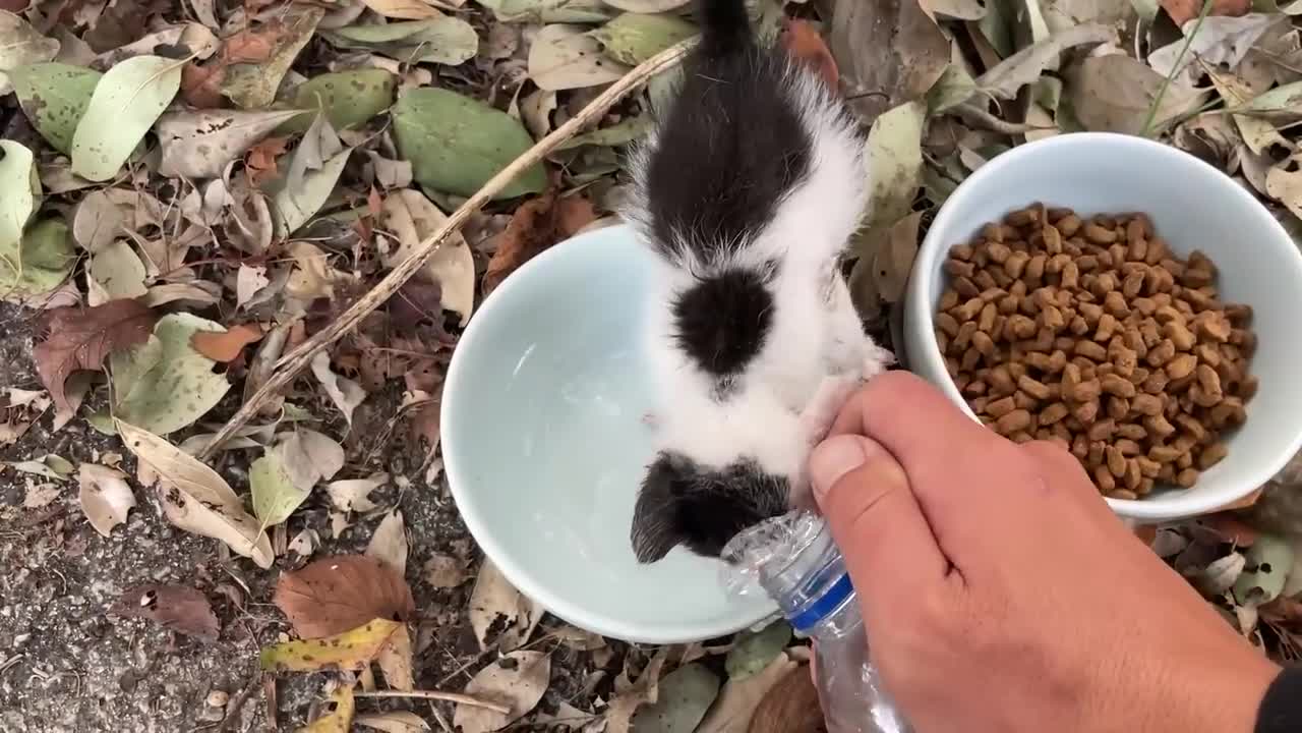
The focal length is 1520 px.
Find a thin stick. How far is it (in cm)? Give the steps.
Location: (436, 239)
Opposite edges: (202, 454), (691, 40)
Size in pixels = sqrt((691 - 202)^2 + (454 - 40)^2) = 641 px
Real size: about 21.7 cm
Distance = focal length * real size / size in pixels = 1520 * 21.7 / 641 = 51.5 cm
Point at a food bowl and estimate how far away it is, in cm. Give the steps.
Location: (575, 449)
Opposite edges: (528, 265), (629, 640)
Size in pixels = sqrt((629 - 528)^2 + (640 - 265)^2) = 388 px
Real size: about 13.1 cm
Distance = focal length * real size / size in pixels = 1520 * 13.1 / 388 = 51.3 cm
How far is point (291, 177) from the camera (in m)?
0.533
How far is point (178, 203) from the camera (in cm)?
53.8
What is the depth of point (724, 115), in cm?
44.3
